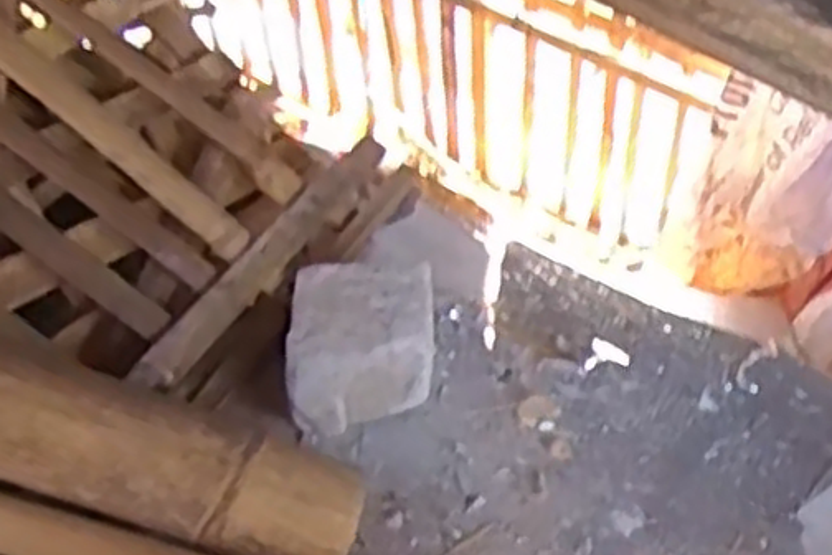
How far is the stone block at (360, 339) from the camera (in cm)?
88.1
